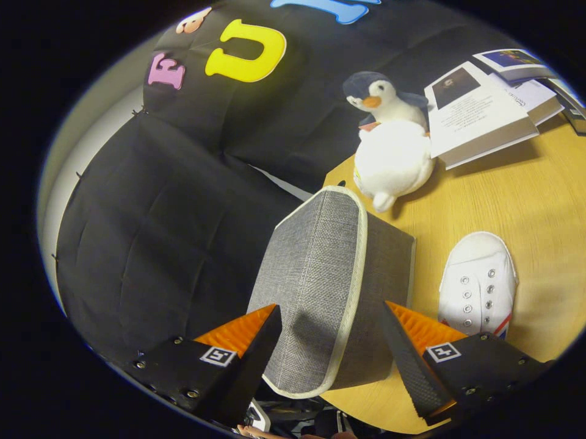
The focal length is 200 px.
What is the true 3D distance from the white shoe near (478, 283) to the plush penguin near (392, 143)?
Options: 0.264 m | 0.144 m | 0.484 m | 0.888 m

0.264 m

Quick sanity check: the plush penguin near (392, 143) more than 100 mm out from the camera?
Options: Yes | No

Yes

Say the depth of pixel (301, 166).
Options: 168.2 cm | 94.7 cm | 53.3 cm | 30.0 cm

94.7 cm

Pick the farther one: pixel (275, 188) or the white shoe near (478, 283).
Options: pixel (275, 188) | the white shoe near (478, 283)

pixel (275, 188)

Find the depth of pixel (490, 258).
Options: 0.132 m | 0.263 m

0.132 m

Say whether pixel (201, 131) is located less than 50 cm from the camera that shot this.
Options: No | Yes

No

